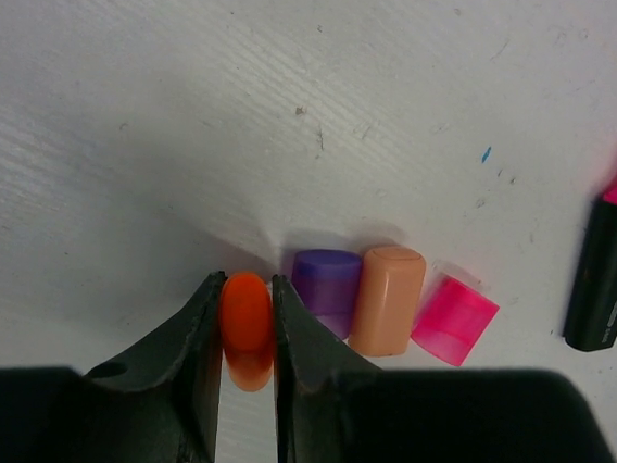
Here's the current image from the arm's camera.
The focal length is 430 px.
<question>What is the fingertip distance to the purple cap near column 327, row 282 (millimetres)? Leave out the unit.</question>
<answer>25</answer>
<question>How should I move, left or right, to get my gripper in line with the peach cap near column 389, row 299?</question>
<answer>right</answer>
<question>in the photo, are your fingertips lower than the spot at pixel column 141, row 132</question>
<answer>Yep</answer>
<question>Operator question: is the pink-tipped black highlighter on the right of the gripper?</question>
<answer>Yep</answer>
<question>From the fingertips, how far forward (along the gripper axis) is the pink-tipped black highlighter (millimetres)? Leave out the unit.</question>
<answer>18</answer>
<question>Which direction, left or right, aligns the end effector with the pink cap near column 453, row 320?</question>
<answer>right</answer>
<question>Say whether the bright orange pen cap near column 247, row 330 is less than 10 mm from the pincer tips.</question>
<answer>Nope</answer>
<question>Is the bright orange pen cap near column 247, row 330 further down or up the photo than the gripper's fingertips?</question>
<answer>Down</answer>
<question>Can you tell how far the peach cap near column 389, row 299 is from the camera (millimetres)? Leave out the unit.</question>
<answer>149</answer>
